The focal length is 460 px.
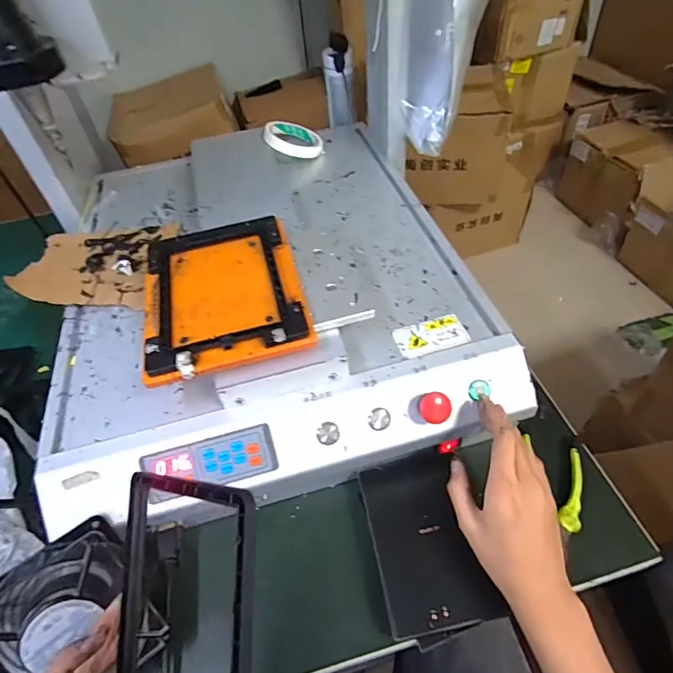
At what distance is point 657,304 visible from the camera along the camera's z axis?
5.212ft

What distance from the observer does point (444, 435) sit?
0.434 metres

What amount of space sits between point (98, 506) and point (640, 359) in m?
1.588

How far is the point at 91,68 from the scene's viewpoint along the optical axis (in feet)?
1.521

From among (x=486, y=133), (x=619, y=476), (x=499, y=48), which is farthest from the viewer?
(x=499, y=48)

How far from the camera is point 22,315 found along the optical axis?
2.435 feet

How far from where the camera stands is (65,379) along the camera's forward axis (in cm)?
47.2

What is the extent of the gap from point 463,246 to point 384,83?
1.261 metres

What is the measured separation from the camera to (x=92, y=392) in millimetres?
452

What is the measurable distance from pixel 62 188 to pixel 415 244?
48.8 cm

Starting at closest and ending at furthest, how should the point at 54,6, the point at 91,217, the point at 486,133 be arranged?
the point at 54,6 → the point at 91,217 → the point at 486,133

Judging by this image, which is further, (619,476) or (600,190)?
(600,190)

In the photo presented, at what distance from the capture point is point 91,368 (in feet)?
1.548

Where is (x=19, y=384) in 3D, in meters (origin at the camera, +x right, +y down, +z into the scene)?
(-0.437, 0.066, 0.632)

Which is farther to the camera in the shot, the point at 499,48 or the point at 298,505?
the point at 499,48

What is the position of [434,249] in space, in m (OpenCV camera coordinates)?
(0.118, -0.106, 0.553)

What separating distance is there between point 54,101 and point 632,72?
2.329 meters

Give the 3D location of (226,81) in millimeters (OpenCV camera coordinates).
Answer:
(-468, -1087, 1953)

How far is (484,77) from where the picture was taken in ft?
5.121

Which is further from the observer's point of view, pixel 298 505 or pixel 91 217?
pixel 91 217

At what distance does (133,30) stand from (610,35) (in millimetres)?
2017

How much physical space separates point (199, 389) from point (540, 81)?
6.325 ft

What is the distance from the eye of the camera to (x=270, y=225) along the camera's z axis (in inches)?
20.20
